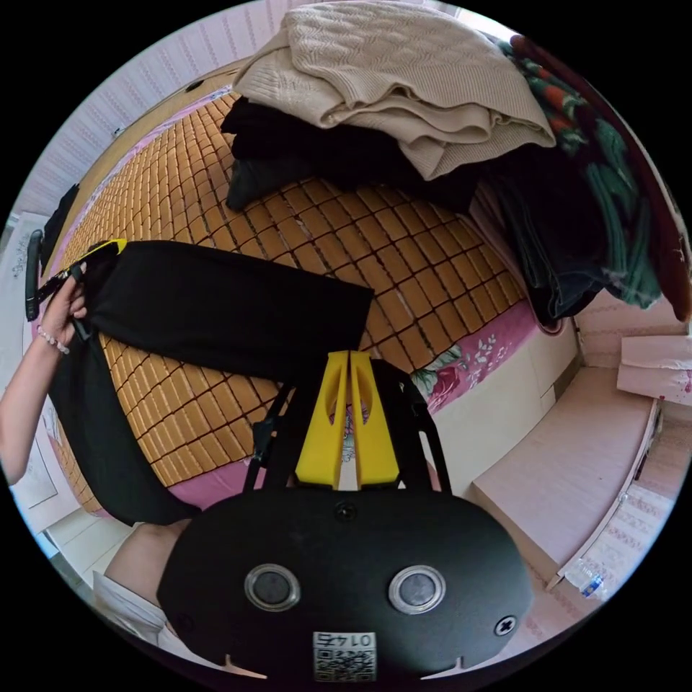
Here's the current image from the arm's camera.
- Where along the depth axis is the point at (200, 351), counting from the camera?
(A) 118 millimeters
(B) 211 millimeters
- (B) 211 millimeters
- Quick sanity check: the point at (193, 482) more than 500 millimeters out from the camera?
(A) Yes
(B) No
- (B) No
- Looking at this photo, what's the depth of the point at (432, 305)?
(A) 119 millimeters
(B) 220 millimeters
(C) 404 millimeters
(D) 65 millimeters
- (B) 220 millimeters
